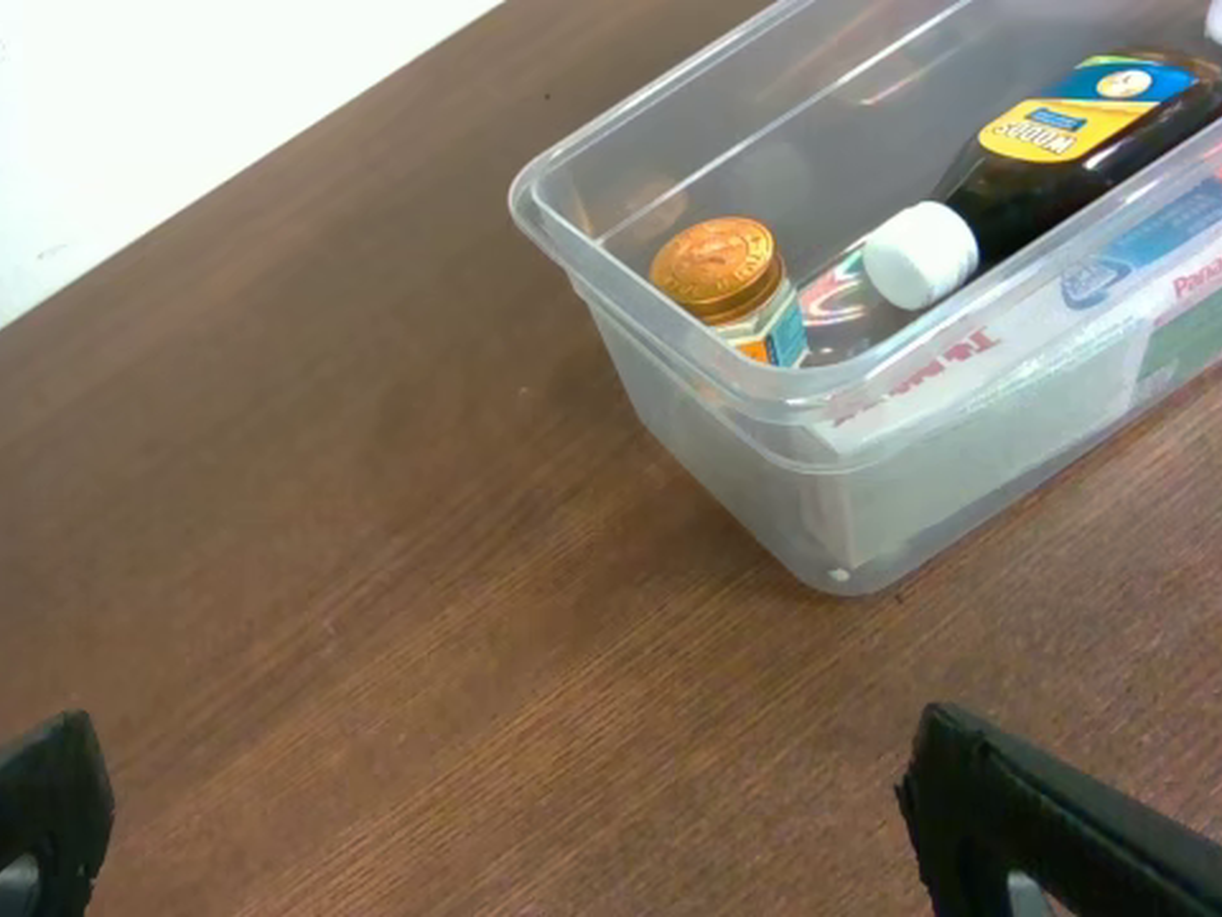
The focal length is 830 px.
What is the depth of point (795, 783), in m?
0.204
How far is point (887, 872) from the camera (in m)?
0.185
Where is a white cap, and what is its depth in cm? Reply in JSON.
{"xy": [922, 255], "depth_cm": 25.9}
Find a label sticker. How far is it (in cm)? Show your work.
Location: (1090, 105)
Endpoints: (1011, 157), (1156, 62)
Size in pixels = √((1156 − 1011)² + (157 − 62)²) = 173 px
Physical size ≈ 5.7 cm
Depth = focal length × physical size ÷ size in pixels = 830 × 5.7 ÷ 173 = 27.3 cm
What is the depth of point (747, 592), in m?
0.240
